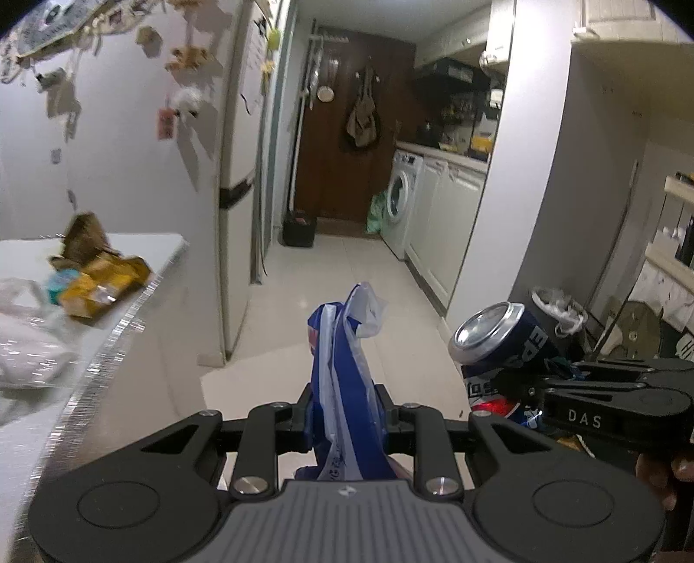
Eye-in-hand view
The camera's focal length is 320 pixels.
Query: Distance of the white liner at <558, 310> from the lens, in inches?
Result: 39.4 in
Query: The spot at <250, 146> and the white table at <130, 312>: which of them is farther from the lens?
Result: the spot at <250, 146>
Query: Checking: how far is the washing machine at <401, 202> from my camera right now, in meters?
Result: 2.390 m
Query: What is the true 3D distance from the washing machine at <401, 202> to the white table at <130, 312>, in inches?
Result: 94.1 in
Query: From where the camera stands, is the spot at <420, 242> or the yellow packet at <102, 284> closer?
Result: the yellow packet at <102, 284>
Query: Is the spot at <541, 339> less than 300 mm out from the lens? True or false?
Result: true
